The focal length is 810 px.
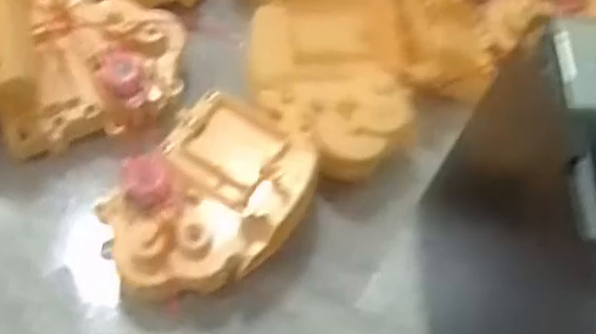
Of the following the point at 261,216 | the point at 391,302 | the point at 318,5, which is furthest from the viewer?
the point at 318,5

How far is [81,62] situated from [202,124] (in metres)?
0.07

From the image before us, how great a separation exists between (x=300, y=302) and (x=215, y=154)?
0.256ft

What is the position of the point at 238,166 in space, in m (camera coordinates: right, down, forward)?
(-0.027, 0.000, 0.369)

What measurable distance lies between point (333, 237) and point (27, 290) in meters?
0.14

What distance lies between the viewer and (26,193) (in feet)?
1.22

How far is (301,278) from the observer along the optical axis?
373 mm

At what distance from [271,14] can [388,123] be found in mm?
87

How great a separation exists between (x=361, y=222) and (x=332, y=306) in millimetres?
47

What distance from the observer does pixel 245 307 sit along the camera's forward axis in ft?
1.17

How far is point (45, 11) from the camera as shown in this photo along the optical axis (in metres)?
0.39

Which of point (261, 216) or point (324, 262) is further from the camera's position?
point (324, 262)

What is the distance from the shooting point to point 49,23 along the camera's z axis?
0.38 meters

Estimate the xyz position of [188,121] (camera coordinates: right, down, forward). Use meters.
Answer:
(-0.051, -0.021, 0.369)

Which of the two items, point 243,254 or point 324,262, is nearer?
point 243,254

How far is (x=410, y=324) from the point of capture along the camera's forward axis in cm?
36.7

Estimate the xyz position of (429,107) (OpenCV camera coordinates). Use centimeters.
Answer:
(6.4, -2.9, 40.7)

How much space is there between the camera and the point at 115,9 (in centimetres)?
39.7

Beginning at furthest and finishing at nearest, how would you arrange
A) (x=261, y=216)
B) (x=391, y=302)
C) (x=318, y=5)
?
1. (x=318, y=5)
2. (x=391, y=302)
3. (x=261, y=216)

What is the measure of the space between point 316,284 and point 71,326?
4.43 inches

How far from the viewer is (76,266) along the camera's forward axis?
0.35 meters

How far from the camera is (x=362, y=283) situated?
1.235 ft

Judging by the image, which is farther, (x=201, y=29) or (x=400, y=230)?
(x=201, y=29)
